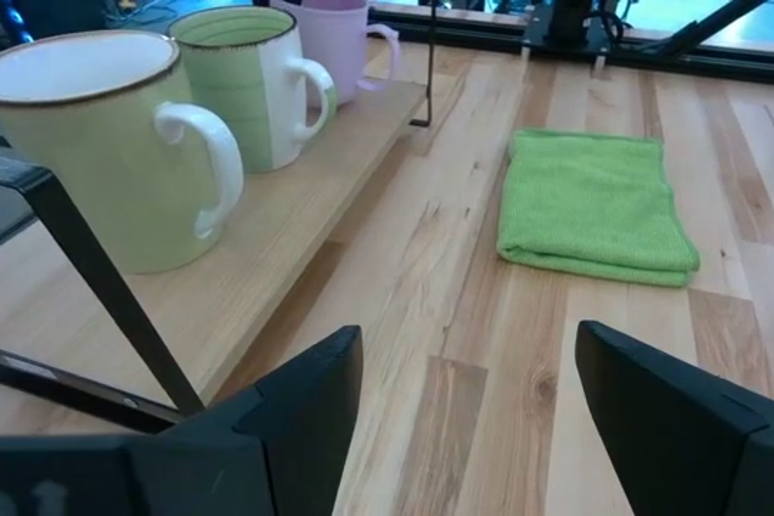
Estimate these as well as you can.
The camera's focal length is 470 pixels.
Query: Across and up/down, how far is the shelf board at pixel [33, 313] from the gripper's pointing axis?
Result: Left 24.2 centimetres, then down 6.5 centimetres
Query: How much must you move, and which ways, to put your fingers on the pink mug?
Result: Left 9.9 centimetres, then up 9.9 centimetres, then forward 34.2 centimetres
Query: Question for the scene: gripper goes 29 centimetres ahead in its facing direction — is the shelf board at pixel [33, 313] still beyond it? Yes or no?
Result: No
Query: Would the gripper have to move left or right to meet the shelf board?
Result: Left
